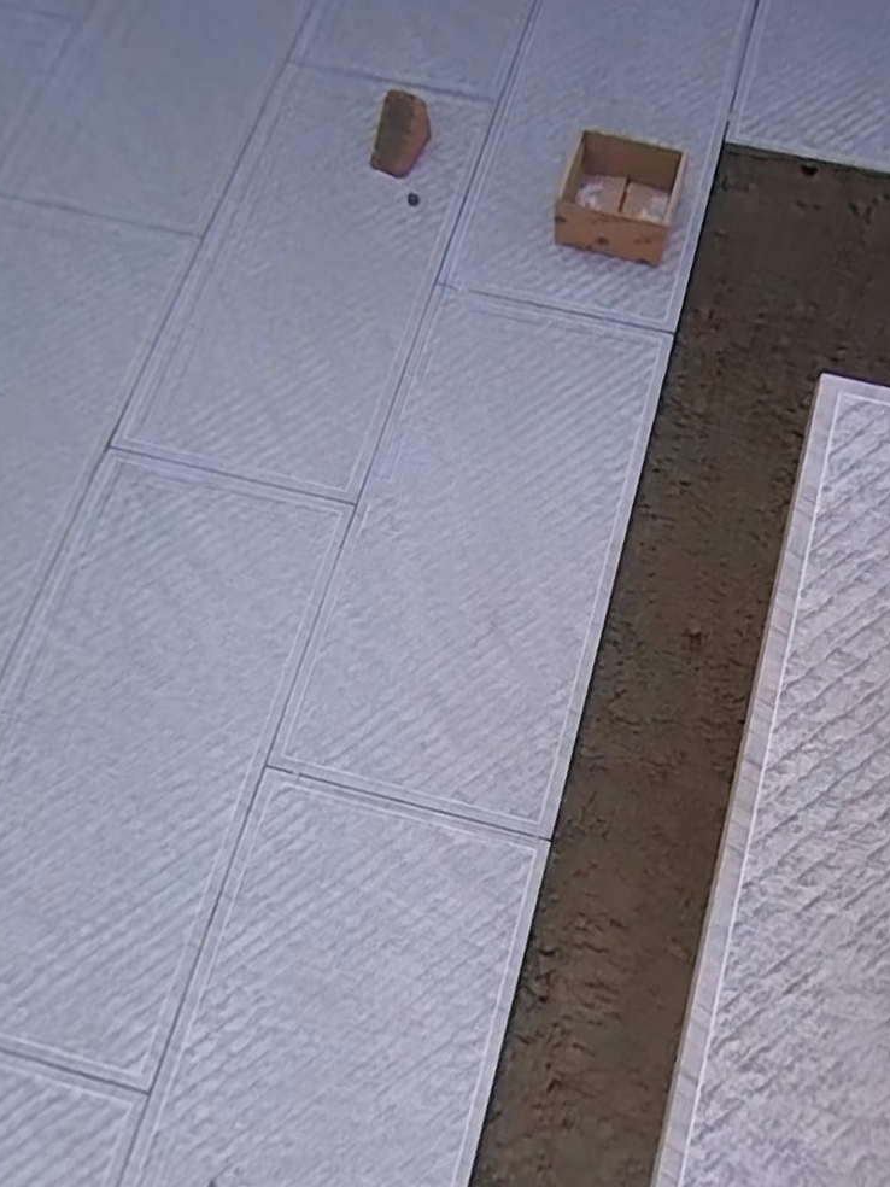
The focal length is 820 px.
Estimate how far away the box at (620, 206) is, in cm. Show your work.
Opposite edges: (632, 139), (604, 255)
Actual size ~ 15.0 cm
Apparent size = sqrt((632 - 604)**2 + (255 - 139)**2) = 119 px
Depth = focal length * actual size / apparent size = 820 * 15.0 / 119 = 103.4 cm
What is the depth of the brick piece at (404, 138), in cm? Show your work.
Opposite edges: (411, 93), (391, 177)
Actual size ~ 11.2 cm
Apparent size = sqrt((411 - 391)**2 + (177 - 93)**2) = 86 px
Depth = focal length * actual size / apparent size = 820 * 11.2 / 86 = 106.8 cm
